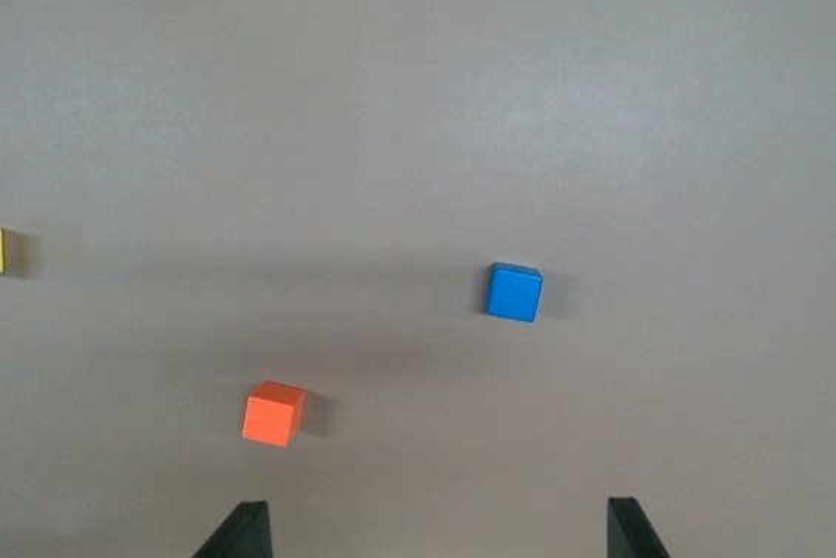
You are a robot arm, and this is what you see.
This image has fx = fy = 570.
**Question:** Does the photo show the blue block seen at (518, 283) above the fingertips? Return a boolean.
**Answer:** true

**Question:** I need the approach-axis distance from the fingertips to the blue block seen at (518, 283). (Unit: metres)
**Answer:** 0.43 m

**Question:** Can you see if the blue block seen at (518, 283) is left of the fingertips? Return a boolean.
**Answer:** false

